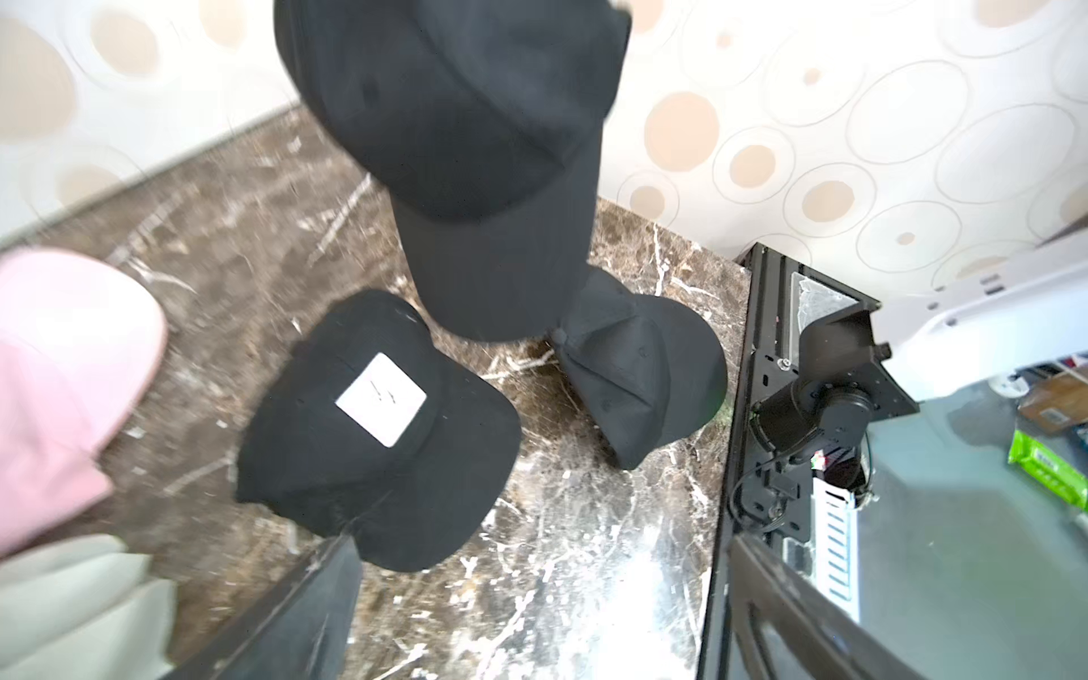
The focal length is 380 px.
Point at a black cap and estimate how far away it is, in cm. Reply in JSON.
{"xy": [379, 451], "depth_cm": 28.1}
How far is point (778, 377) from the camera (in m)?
0.453
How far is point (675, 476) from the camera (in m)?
0.370
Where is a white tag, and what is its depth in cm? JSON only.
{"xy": [383, 400], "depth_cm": 28.8}
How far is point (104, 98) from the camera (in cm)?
41.2
